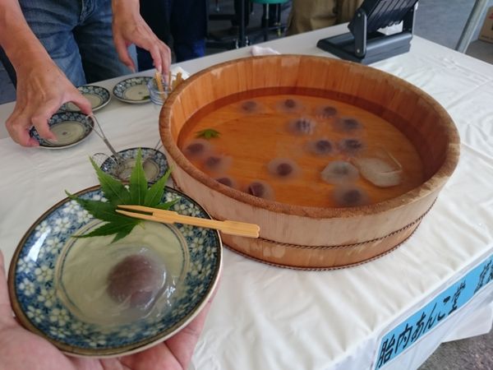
How long is the wooden barrel rim seen at (310, 210), as best you can tell? Roughly is fine. 47 cm
What is the distance between the camera and the wooden barrel rim seen at (310, 210)? Roughly is fine. 78 cm
